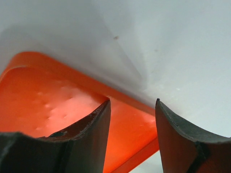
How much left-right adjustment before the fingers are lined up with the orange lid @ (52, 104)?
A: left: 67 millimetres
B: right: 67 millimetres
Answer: A
